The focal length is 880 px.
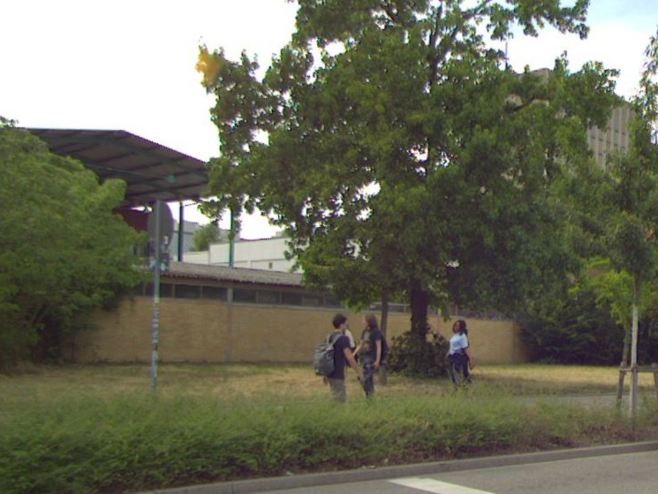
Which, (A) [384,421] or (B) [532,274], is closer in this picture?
(A) [384,421]

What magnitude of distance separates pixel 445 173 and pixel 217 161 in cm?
996

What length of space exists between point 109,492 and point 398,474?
310 cm

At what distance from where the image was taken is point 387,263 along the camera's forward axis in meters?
21.6

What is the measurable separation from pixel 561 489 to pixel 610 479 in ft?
3.31

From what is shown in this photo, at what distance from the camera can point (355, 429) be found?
10.2 meters

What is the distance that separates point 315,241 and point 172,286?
13.9 metres

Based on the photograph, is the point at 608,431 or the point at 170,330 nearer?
the point at 608,431

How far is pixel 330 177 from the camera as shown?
20439mm

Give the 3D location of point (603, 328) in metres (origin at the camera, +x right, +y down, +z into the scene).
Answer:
(13.37, 3.72, 41.34)

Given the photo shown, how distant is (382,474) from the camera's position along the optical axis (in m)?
10.0

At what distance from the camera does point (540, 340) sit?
40.6 metres

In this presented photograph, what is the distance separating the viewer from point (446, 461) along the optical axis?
34.5 ft

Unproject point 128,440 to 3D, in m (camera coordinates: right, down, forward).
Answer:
(-1.93, 1.84, 9.03)

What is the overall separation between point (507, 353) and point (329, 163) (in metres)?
22.8

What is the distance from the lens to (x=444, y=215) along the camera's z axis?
19.6 meters

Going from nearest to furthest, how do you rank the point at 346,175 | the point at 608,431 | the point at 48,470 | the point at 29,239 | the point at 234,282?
the point at 48,470
the point at 608,431
the point at 29,239
the point at 346,175
the point at 234,282

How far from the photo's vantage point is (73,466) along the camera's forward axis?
8650mm

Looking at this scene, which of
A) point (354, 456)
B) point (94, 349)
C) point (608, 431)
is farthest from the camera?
point (94, 349)

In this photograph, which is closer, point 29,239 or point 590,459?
point 590,459

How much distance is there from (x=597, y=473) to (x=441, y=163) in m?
10.0

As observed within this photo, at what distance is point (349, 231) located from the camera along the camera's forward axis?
2167cm

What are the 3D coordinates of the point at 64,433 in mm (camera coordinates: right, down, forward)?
(-2451, 1724, 8824)
